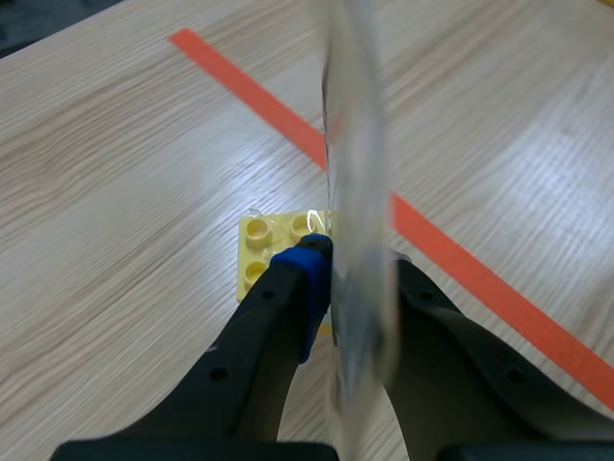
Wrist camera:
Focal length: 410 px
<question>Compare pixel (103, 301) with pixel (454, 405): which one is closer to the camera?</question>
<answer>pixel (454, 405)</answer>
<question>distance from camera to pixel (505, 418)?</question>
<answer>6.6 cm</answer>
<question>Find the distance between pixel (497, 362) and pixel (103, 301).</question>
<answer>20.0 cm</answer>
<question>Between pixel (130, 256) and pixel (505, 418), how far is it?</question>
<answer>20.8 cm</answer>
<question>Can you measure pixel (254, 409) to pixel (223, 374)?</question>
<answer>0.9 cm</answer>
<question>Which sits closer to the camera, pixel (497, 362) or pixel (130, 256), in this frame?</question>
<answer>pixel (497, 362)</answer>
<question>distance camera pixel (223, 374)</question>
<answer>7.7 cm</answer>
